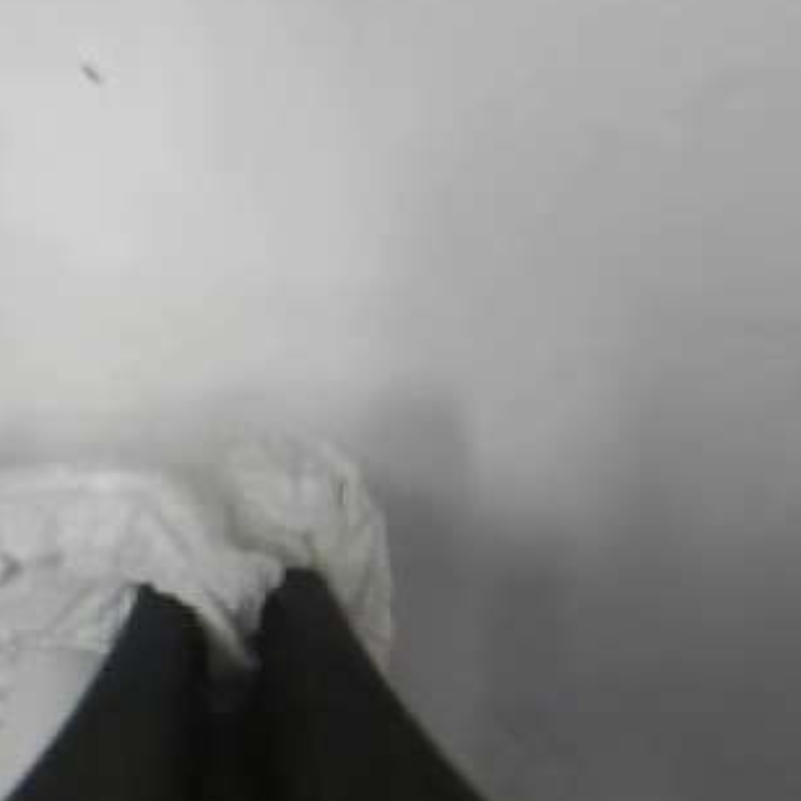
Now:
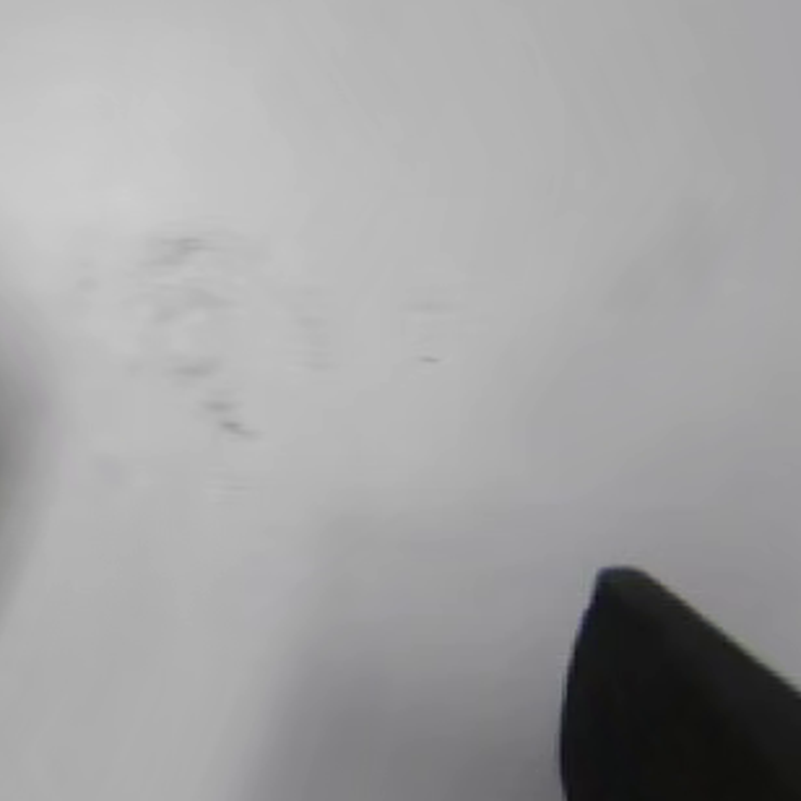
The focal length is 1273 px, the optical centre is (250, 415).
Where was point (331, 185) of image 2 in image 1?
out of view
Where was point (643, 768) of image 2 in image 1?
on the gripper
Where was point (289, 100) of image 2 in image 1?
out of view
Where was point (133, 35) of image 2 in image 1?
out of view
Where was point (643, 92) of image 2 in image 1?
out of view
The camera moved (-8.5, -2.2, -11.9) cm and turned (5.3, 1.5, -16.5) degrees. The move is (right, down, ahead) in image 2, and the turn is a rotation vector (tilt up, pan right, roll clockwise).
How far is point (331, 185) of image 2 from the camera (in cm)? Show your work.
In image 1: out of view, so can't triangulate
Depth by eye ≈ 29.0 cm
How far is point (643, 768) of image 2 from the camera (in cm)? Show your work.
In image 1: it moves with the camera, so can't triangulate
Depth by eye ≈ 10.1 cm
